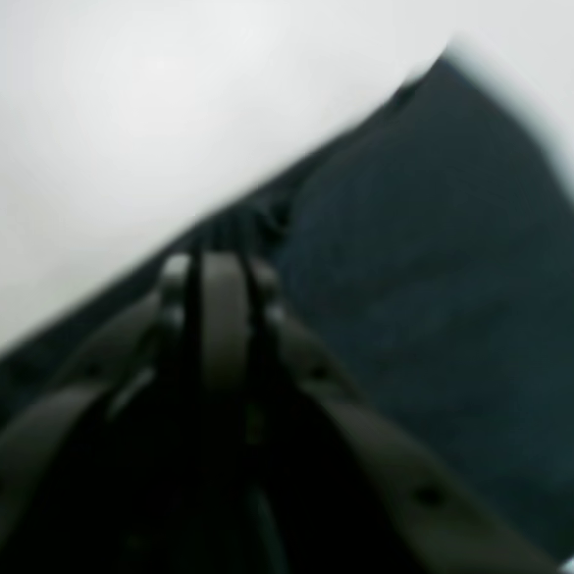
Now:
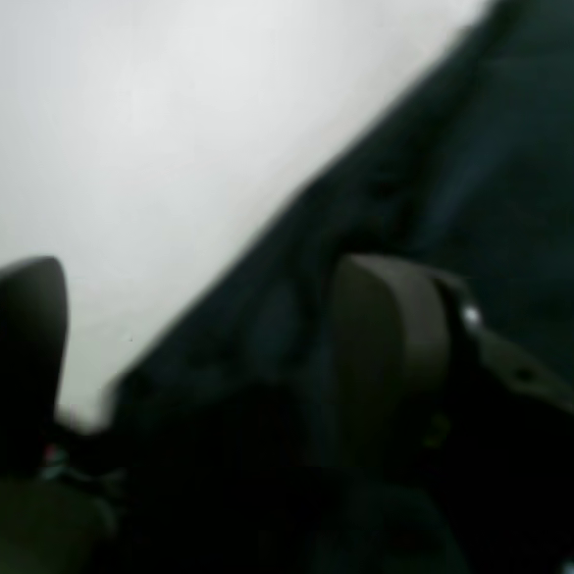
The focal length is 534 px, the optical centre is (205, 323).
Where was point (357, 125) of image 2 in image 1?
[212, 203]
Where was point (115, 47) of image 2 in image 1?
out of view
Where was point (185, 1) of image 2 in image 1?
[0, 91]
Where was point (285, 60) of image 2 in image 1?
[123, 143]
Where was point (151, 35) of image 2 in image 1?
out of view
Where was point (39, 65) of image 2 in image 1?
out of view
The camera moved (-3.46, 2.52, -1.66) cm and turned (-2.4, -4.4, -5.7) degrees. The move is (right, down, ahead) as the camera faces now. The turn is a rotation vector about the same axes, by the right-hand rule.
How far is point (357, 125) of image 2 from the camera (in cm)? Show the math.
Same point in image 1: (212, 203)
Lens distortion: small
Corrected for the turn = (212, 203) rotated by (2.4, 4.4, 5.7) degrees = (267, 182)
Shift in x = 267 - 357 = -90 px
Pixels from centre = 267 - 205 = 62 px
Depth = (focal length × move right - pixels from centre × move ahead) / shift = (534 × (-3.46) - 62 × (-1.66)) / (-90) = (-1847.64 - (-102.92)) / (-90) = -1744.72 / (-90) = 19.4 cm
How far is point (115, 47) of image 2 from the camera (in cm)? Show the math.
Same point in image 1: out of view, so can't triangulate
Estimated depth ≈ 16.7 cm
